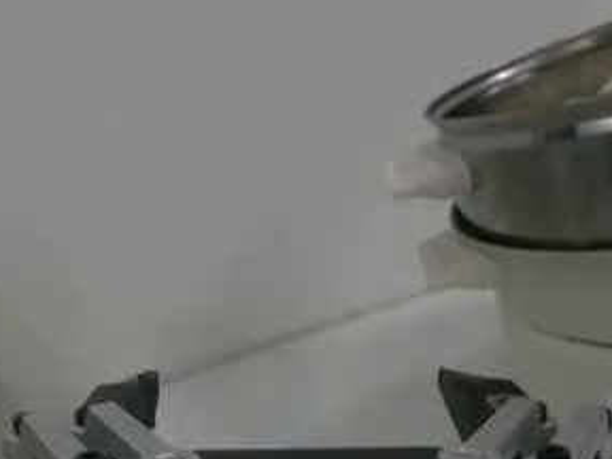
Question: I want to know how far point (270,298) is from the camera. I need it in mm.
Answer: 769 mm

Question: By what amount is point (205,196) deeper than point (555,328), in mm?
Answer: 360 mm

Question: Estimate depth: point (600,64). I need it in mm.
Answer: 527 mm

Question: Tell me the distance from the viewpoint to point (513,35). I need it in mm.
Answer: 710 mm

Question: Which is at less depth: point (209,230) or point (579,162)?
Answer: point (579,162)

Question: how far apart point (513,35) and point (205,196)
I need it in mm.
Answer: 351 mm

